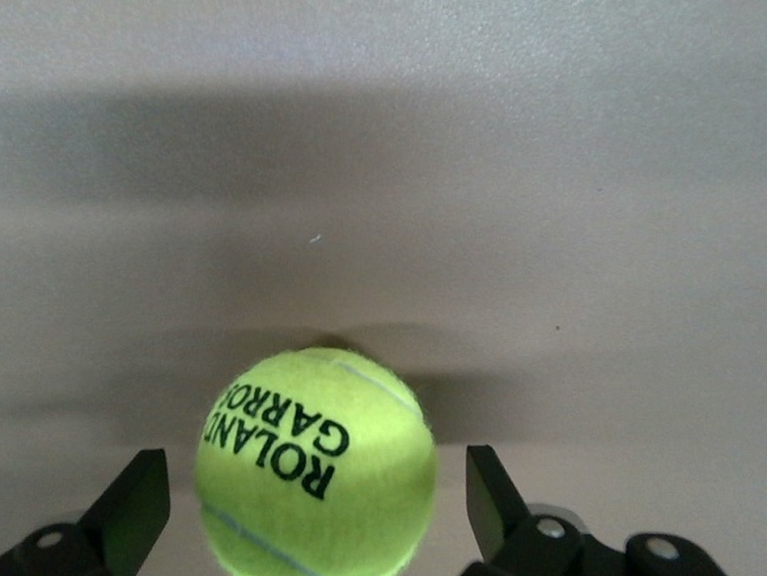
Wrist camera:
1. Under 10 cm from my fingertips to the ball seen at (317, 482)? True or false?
True
